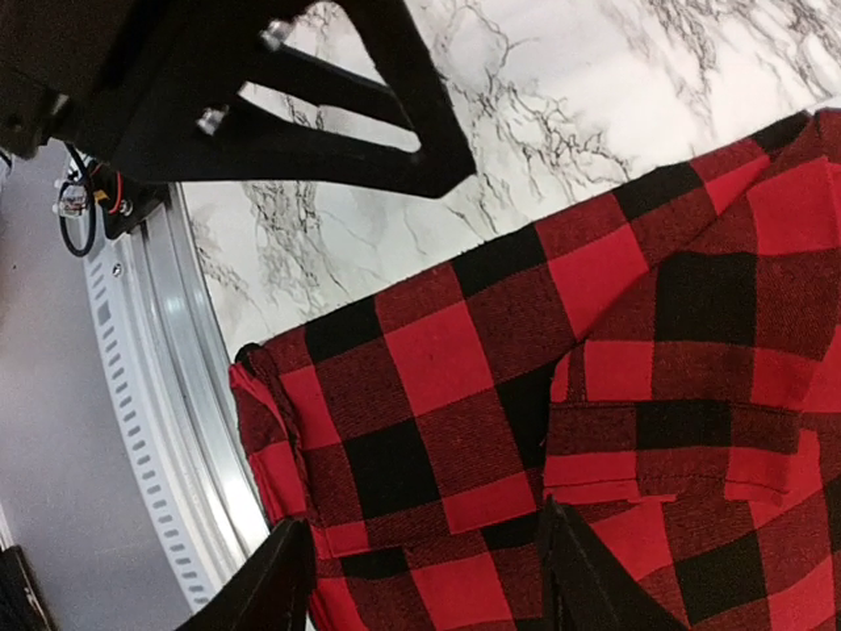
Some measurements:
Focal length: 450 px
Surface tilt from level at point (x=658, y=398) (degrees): 13
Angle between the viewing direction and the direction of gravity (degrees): 18
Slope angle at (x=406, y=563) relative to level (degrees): 13
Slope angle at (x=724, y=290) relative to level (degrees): 33
